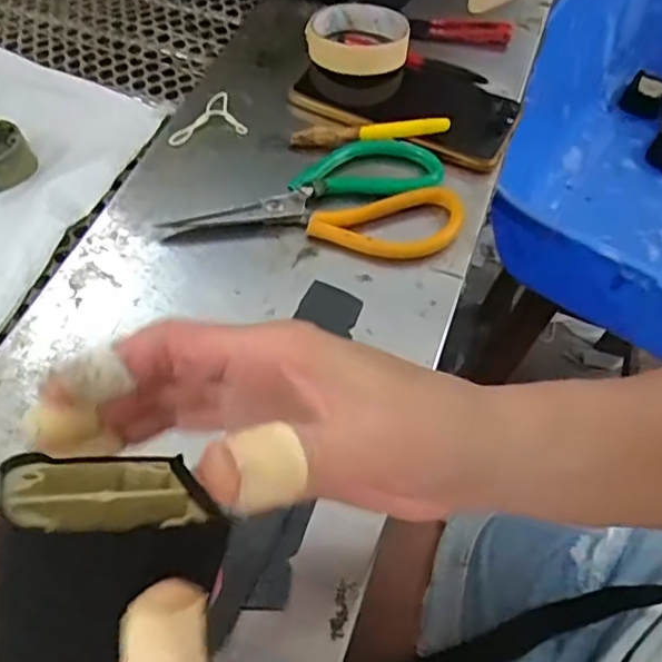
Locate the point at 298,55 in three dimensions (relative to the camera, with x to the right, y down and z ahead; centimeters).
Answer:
(-2.6, -21.7, 52.6)

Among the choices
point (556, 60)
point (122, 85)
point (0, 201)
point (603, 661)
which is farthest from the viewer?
point (556, 60)

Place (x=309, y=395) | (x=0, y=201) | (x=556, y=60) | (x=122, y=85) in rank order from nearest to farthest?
(x=309, y=395)
(x=0, y=201)
(x=122, y=85)
(x=556, y=60)

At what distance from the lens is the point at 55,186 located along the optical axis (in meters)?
0.449

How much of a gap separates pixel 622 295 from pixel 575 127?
0.385 metres

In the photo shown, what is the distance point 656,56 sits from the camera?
931 mm

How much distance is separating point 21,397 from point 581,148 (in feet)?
2.585

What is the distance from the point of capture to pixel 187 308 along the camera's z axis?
1.273ft

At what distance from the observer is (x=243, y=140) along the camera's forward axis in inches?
18.65

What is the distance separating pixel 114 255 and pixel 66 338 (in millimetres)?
66

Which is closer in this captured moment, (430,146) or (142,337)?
(142,337)

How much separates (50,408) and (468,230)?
1.012 feet

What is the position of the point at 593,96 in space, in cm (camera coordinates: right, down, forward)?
(36.1, -32.3, 94.2)

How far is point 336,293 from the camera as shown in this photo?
402 millimetres

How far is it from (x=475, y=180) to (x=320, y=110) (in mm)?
127

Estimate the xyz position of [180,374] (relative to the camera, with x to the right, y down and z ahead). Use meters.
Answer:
(-0.050, 0.014, 0.217)

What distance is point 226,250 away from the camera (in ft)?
1.353

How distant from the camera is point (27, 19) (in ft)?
1.851

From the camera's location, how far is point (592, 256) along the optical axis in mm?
581

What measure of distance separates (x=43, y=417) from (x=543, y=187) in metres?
0.761

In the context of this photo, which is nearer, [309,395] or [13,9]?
[309,395]

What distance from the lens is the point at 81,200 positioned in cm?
44.8
